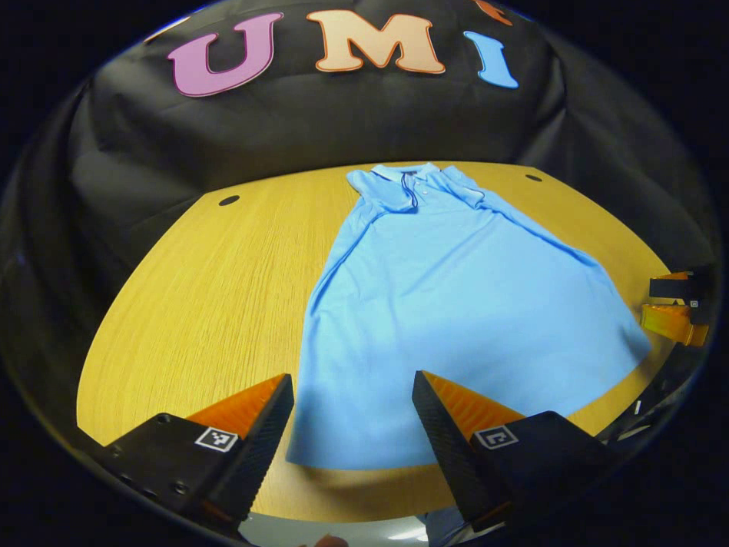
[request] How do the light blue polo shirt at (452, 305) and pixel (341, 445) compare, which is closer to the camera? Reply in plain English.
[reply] Looking at the light blue polo shirt at (452, 305) and pixel (341, 445), the camera sits closer to pixel (341, 445).
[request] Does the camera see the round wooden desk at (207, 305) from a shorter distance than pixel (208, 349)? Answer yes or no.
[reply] No
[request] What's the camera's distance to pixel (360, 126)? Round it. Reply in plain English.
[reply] The camera depth at pixel (360, 126) is 0.52 meters.
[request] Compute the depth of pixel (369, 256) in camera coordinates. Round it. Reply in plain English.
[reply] Looking through the camera, pixel (369, 256) is about 0.29 meters away.
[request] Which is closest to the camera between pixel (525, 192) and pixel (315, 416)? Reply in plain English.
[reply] Depth-wise, of pixel (525, 192) and pixel (315, 416), the nearer is pixel (315, 416).
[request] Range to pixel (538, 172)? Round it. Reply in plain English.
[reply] In this image, the depth of pixel (538, 172) is roughly 0.60 meters.
